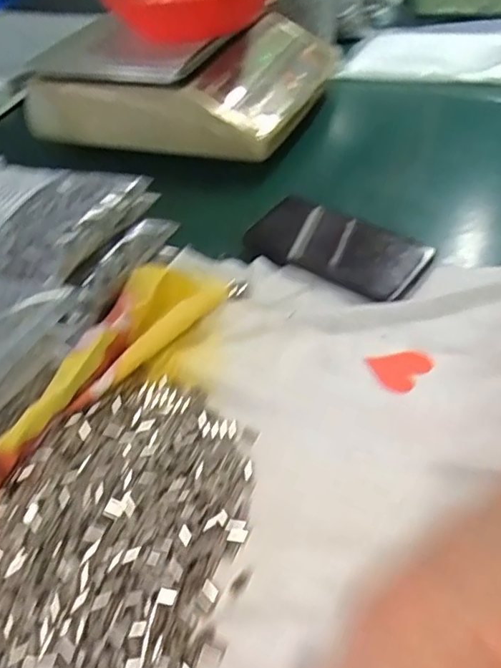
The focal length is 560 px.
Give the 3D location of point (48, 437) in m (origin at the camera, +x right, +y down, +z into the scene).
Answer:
(-0.137, 0.070, 0.376)

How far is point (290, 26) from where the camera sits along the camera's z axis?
74.7 cm

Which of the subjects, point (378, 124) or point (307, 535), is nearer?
point (307, 535)

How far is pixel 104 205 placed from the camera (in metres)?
0.437

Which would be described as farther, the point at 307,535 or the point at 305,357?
the point at 305,357

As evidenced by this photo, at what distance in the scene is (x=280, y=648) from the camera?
0.279 meters

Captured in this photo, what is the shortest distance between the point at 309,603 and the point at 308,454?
0.311 ft

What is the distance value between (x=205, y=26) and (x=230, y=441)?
0.512m

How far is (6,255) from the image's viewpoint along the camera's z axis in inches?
15.99

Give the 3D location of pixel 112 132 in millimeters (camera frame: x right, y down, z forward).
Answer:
(-166, -240, 680)

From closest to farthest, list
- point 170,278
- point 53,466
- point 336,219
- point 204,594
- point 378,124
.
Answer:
point 204,594 → point 53,466 → point 170,278 → point 336,219 → point 378,124

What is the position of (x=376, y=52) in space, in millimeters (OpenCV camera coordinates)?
(186, -413, 840)

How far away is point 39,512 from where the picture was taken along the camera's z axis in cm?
33.0

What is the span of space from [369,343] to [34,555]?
0.267 metres

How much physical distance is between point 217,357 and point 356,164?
60.4cm

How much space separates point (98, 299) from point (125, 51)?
0.354m

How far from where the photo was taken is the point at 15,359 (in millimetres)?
355

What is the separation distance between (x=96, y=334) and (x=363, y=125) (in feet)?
1.990

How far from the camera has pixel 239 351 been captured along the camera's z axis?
42.5 centimetres

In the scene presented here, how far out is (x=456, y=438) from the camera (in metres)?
0.355

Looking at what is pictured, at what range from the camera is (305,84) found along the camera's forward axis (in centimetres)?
69.6

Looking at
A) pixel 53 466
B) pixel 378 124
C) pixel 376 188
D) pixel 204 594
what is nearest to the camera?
pixel 204 594

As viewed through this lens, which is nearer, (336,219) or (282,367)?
(282,367)
